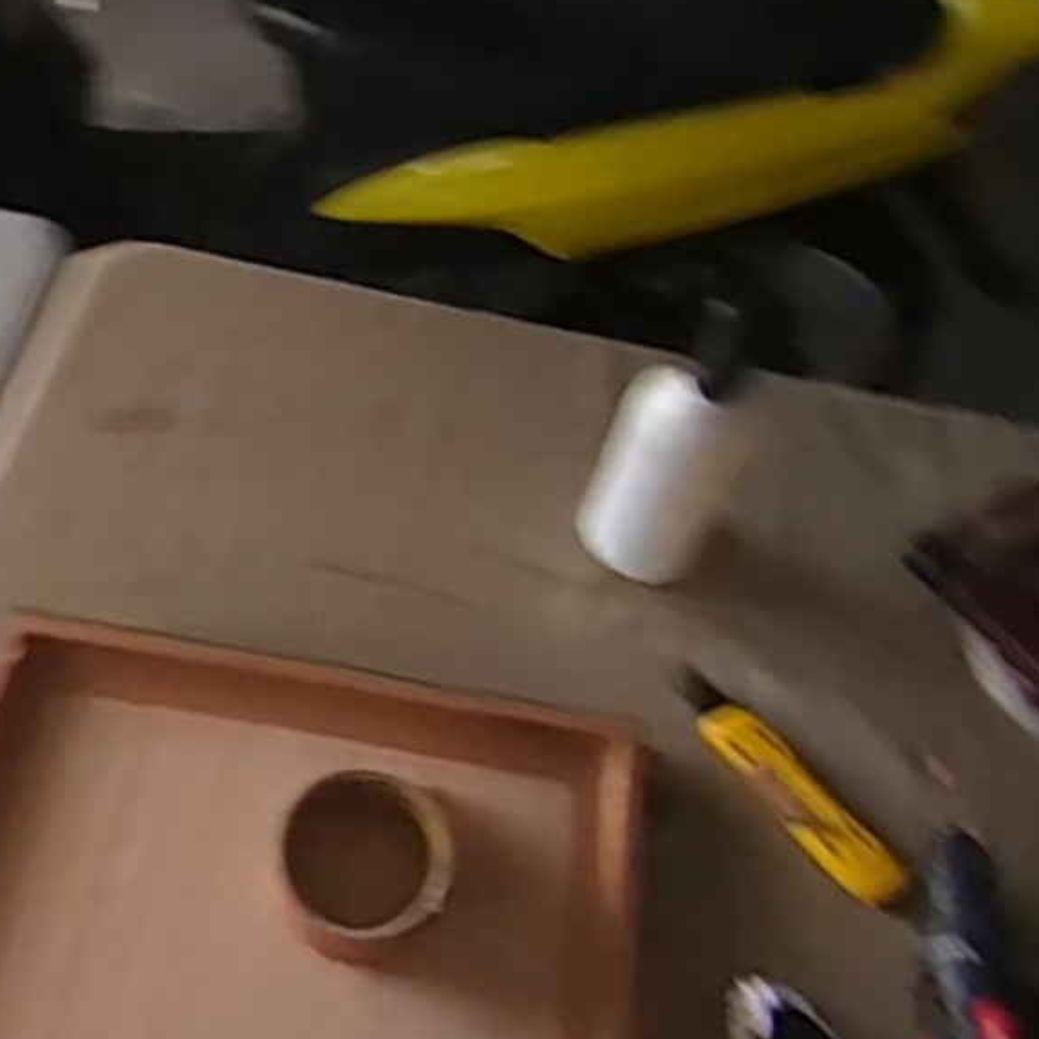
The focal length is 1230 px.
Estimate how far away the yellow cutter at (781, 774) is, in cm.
71.2
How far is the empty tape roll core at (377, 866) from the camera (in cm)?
63.1
